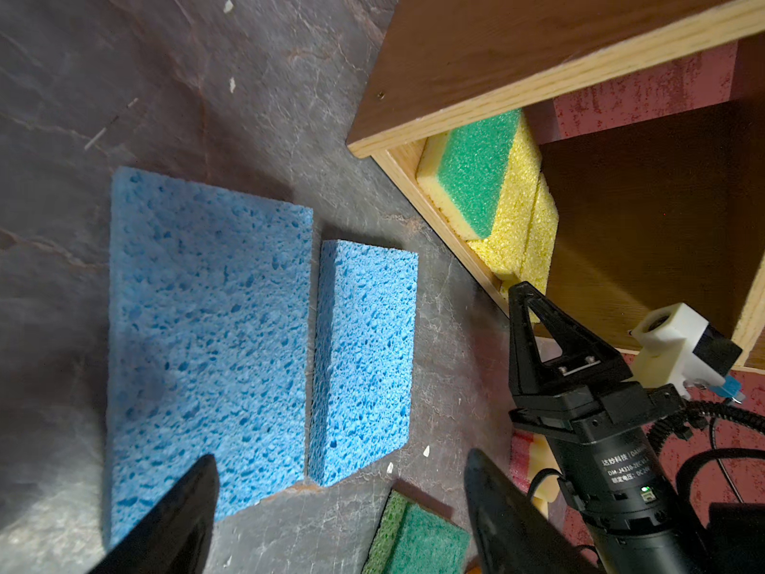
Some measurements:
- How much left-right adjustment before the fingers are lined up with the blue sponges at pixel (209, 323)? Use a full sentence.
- The left/right gap between the gripper fingers and the blue sponges at pixel (209, 323) measures 0.047 meters left.
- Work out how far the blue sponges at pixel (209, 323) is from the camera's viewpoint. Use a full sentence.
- The blue sponges at pixel (209, 323) appear at a camera distance of 0.120 meters.
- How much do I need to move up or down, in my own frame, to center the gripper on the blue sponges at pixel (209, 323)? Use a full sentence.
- The TCP, moving up or down in the tool frame to center on the blue sponges at pixel (209, 323), needs to go 0.022 meters up.
